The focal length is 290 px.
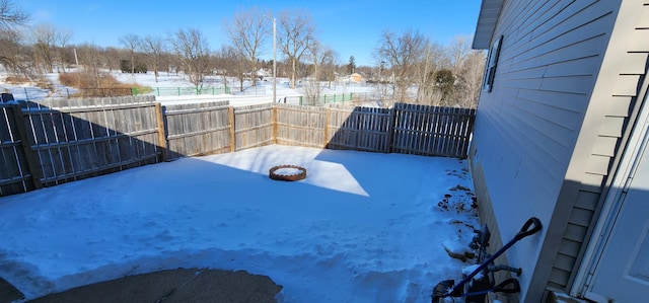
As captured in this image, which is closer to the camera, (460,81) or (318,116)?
(318,116)

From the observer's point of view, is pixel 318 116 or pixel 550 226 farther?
pixel 318 116

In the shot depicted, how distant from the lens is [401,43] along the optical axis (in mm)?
24703

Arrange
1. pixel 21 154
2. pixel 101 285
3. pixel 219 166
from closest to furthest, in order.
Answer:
1. pixel 101 285
2. pixel 21 154
3. pixel 219 166

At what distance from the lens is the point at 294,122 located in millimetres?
10867

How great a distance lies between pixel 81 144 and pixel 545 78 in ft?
26.5

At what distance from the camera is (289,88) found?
39.9 meters

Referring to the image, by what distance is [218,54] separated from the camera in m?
40.2

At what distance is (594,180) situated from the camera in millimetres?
1709

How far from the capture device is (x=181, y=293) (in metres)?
3.02

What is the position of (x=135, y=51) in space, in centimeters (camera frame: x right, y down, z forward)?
(-3115, -1653, 4706)

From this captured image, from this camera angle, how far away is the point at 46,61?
3638 centimetres

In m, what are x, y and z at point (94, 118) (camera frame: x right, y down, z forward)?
(-5.08, -0.74, 6.32)

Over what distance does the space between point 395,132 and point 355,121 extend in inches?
57.3

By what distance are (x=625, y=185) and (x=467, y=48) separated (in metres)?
37.0

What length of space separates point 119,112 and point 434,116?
879 centimetres

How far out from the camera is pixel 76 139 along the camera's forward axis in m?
6.07

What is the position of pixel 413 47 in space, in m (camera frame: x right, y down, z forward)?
(7.62, -8.97, 24.55)

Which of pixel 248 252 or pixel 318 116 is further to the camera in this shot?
pixel 318 116

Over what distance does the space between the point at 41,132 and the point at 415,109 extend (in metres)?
9.38

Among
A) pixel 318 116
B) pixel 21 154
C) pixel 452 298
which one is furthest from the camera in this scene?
pixel 318 116

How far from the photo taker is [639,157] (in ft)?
5.18

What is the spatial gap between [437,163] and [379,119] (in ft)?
7.94
